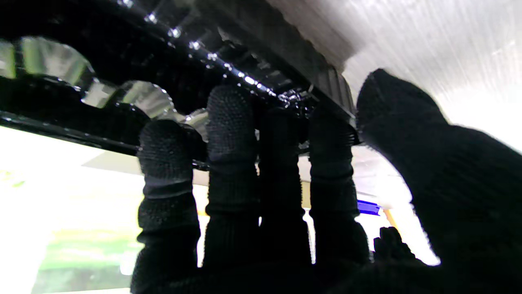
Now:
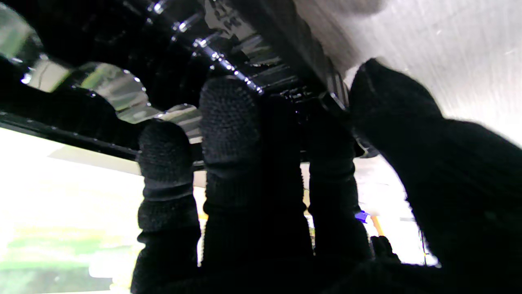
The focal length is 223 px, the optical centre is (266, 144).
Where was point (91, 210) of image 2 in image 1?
[118, 212]
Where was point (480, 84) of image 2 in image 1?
[474, 80]
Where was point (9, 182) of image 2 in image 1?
[44, 190]
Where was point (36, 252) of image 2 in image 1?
[72, 253]
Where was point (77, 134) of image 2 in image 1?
[123, 143]
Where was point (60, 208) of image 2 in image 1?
[91, 211]
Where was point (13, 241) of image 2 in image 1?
[51, 244]
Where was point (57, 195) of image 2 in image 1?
[87, 200]
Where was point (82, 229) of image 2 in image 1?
[111, 230]
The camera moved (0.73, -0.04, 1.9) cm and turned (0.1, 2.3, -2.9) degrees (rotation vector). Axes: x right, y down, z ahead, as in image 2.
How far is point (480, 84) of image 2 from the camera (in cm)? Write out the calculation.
In image 1: (474, 80)
Lens distortion: small
With the camera's turn undone = (474, 80) rotated by (-0.1, -2.3, 2.9) degrees = (461, 93)
Disparity in x = 461 - 480 = -19 px
Pixels from centre = 461 - 266 = 195 px
Depth = (focal length * move right - pixels from centre * move ahead) / disparity = (223 * 0.73 - 195 * 1.9) / (-19) = (162.79 - 370.5) / (-19) = -207.71 / (-19) = 10.9 cm
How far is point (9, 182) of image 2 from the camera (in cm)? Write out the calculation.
In image 1: (44, 190)
Lens distortion: too large to triangulate
Estimated depth ~ 36.4 cm
